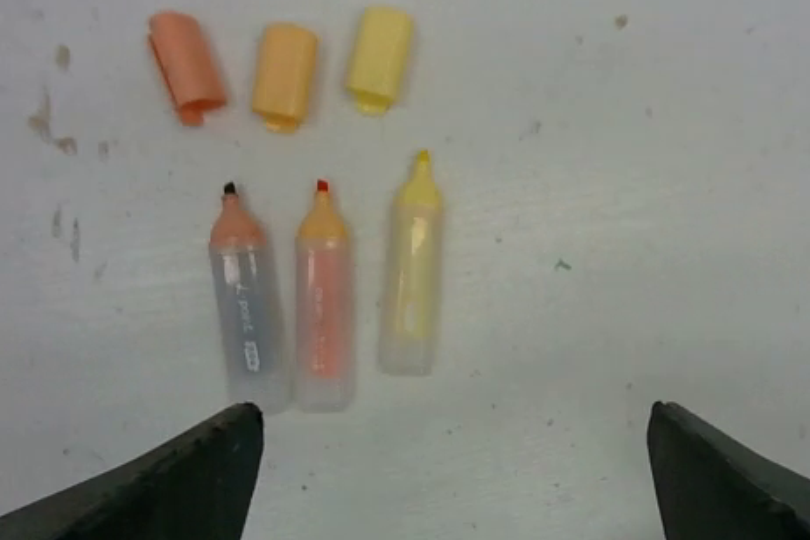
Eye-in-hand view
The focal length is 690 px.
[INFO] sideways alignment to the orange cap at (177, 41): 5 in left
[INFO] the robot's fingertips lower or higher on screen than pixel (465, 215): Lower
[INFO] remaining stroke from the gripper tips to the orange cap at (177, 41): 7 in
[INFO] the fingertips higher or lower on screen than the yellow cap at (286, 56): Lower
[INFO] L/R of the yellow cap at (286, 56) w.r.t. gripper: Left
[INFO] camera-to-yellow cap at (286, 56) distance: 11 in
